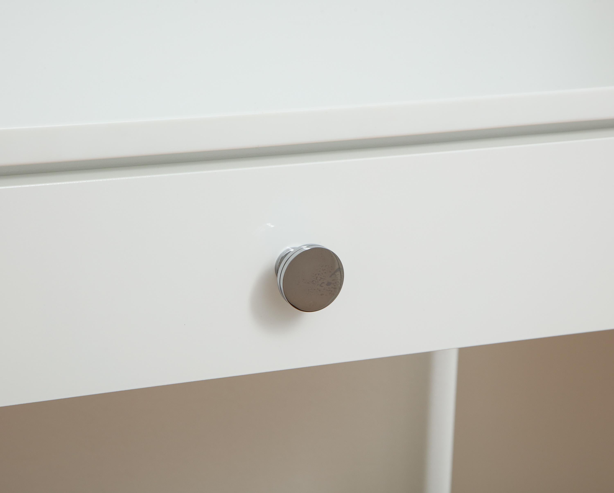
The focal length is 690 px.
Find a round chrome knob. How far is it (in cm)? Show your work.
Pixel: (309, 277)
Edge pixels: (279, 257), (336, 295)
Apparent span = √((336 - 279)² + (295 - 257)²) = 69 px
Actual span ≈ 3.0 cm
Distance from the camera = focal length · actual span / apparent span = 690 · 3.0 / 69 = 30.0 cm
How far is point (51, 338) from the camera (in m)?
0.30
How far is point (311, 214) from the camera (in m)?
0.31
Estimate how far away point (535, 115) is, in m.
0.32
